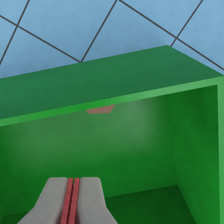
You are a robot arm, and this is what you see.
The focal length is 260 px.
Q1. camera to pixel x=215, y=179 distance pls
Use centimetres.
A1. 12.9

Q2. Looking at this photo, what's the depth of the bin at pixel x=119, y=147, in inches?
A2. 8.1

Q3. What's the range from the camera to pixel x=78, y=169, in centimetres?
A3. 21.2

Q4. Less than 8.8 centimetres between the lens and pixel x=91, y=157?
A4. No.

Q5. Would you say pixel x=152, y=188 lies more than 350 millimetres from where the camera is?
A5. No.

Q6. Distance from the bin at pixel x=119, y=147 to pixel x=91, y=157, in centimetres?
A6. 2.5

